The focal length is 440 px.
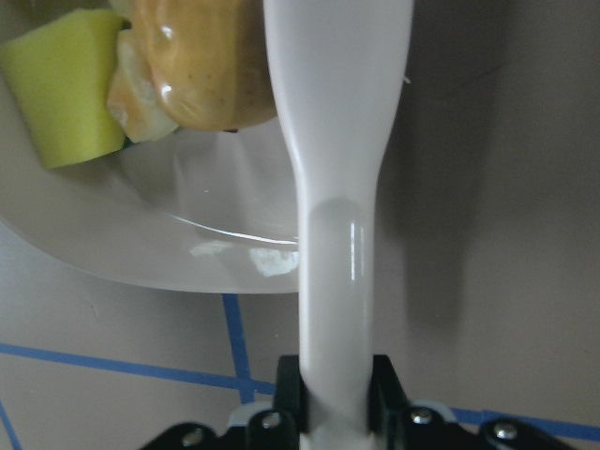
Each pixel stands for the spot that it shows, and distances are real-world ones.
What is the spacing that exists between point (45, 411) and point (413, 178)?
1.123 ft

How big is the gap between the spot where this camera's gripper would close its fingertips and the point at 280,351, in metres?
0.096

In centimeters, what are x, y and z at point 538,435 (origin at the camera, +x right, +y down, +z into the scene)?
(5.7, 5.0, 10.4)

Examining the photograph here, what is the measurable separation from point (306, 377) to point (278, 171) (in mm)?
102

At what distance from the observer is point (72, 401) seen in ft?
1.083

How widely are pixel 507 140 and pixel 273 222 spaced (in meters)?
0.111

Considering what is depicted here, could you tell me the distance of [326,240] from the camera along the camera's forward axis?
0.127 metres

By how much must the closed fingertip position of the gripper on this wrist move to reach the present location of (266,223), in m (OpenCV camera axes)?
(-0.030, -0.059, 0.058)

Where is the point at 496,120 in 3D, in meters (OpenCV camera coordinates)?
(0.078, -0.042, 0.174)

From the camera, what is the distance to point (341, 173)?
0.404 ft

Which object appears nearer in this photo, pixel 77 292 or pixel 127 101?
pixel 127 101

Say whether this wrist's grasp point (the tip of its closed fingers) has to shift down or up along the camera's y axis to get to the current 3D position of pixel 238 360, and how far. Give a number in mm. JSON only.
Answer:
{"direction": "down", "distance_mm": 24}

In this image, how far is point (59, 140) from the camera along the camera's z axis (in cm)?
21.0

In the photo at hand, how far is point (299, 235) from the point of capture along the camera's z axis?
134 millimetres

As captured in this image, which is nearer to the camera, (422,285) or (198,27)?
(198,27)

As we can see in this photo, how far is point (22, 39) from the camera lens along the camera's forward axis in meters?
0.195

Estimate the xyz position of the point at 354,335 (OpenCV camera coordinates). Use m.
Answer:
(0.016, 0.033, 0.132)

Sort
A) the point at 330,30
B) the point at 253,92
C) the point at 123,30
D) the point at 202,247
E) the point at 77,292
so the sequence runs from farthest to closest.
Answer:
the point at 77,292 > the point at 202,247 > the point at 123,30 > the point at 253,92 > the point at 330,30

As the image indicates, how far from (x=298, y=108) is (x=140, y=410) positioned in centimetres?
27.6

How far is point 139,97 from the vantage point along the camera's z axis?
0.195 metres

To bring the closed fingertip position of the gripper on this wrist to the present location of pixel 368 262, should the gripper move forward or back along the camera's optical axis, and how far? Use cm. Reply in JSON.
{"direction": "back", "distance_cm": 2.9}

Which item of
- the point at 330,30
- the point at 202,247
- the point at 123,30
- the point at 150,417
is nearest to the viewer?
the point at 330,30

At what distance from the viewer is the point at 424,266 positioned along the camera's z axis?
0.207 m

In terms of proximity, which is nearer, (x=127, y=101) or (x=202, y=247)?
(x=127, y=101)

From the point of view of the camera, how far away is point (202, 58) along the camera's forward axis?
0.498ft

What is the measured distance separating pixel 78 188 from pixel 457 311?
20.4 cm

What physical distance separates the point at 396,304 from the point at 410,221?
0.045 m
